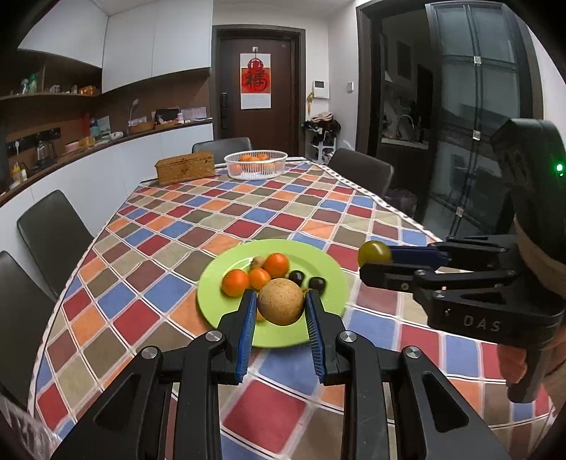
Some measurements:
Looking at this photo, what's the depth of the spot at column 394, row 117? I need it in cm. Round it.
About 222cm
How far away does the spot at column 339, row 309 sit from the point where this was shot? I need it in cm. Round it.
About 27cm
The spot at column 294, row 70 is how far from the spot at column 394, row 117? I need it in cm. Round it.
About 141cm
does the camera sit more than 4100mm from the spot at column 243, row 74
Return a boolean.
False
